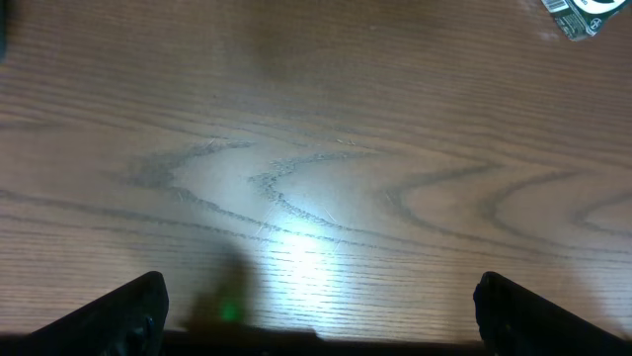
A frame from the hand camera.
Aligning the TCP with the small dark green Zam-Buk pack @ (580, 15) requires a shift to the right.
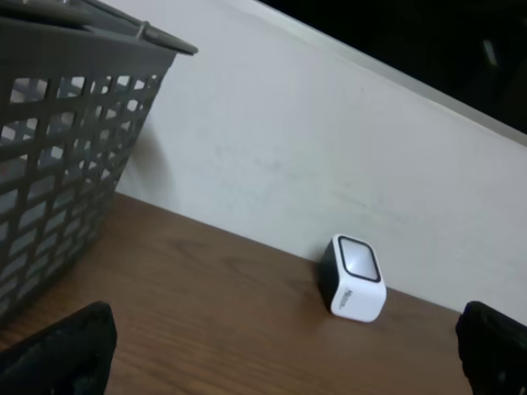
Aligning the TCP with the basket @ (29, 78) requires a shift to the left.
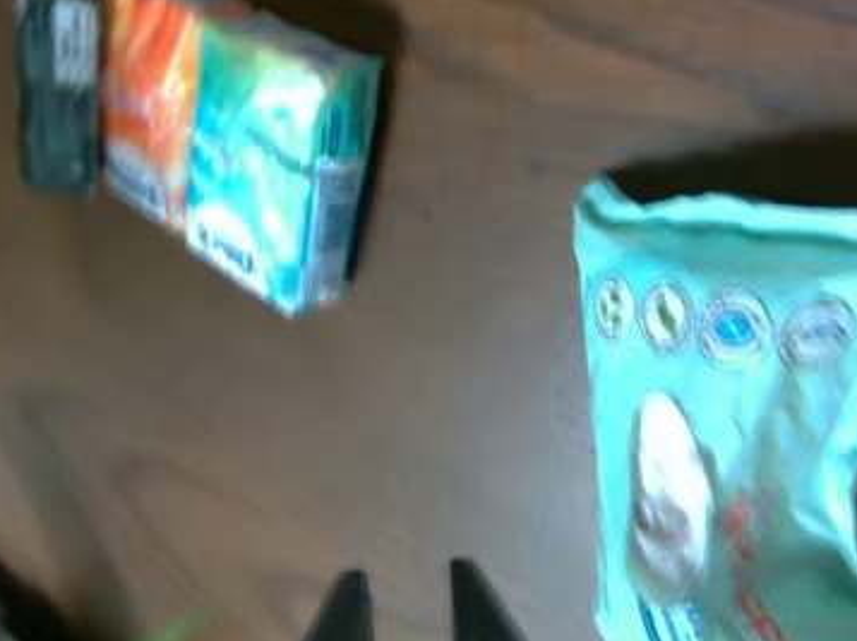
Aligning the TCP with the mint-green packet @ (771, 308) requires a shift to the right.
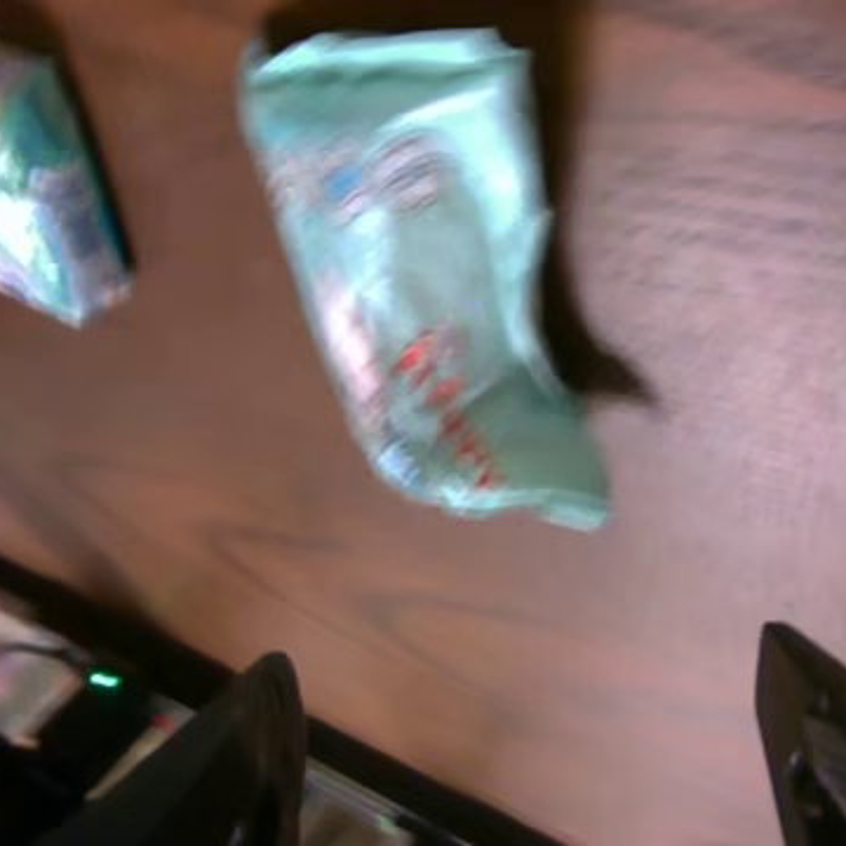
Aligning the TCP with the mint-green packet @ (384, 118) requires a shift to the left.
